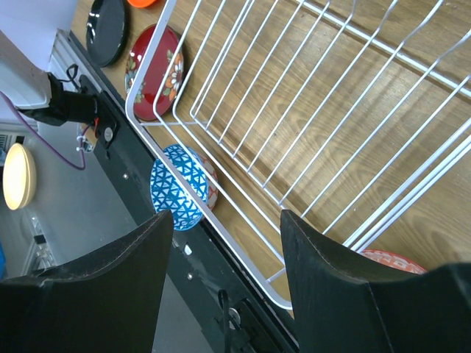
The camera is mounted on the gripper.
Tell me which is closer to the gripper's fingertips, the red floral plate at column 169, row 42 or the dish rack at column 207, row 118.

dish rack

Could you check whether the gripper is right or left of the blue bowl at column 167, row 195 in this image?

right

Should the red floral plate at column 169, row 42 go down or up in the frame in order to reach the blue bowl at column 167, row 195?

down

